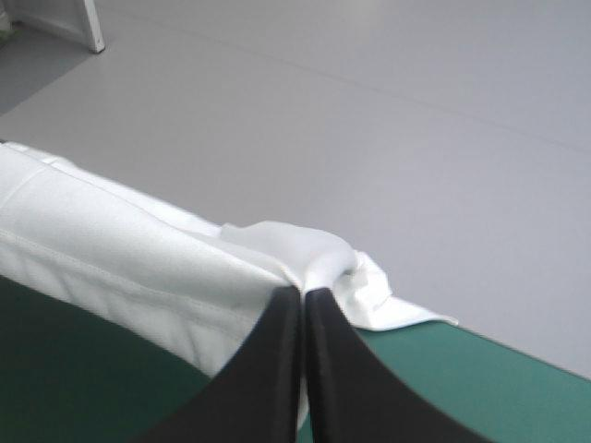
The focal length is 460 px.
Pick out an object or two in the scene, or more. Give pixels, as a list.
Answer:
- white post (91, 28)

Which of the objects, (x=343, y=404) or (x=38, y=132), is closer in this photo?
(x=343, y=404)

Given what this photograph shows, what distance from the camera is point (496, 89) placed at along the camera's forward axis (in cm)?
84.1

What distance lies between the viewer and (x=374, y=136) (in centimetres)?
73.9

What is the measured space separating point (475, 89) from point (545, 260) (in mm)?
368

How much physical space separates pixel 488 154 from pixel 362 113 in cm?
21.2

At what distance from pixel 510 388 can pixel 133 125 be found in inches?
24.35

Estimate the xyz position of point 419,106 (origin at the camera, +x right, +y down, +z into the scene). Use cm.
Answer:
(21.8, -16.3, 79.7)

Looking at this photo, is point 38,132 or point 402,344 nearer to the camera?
point 402,344

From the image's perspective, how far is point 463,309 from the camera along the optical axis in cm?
54.0

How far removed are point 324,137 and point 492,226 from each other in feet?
0.92

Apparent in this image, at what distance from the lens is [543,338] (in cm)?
52.4

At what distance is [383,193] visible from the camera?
25.82 inches

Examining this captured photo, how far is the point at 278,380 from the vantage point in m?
0.08

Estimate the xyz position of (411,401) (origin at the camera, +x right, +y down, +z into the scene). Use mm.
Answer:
(18, 30, 69)

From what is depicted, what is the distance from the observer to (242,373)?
0.08 metres

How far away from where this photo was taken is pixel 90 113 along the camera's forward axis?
28.60 inches

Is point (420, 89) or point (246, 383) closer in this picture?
point (246, 383)
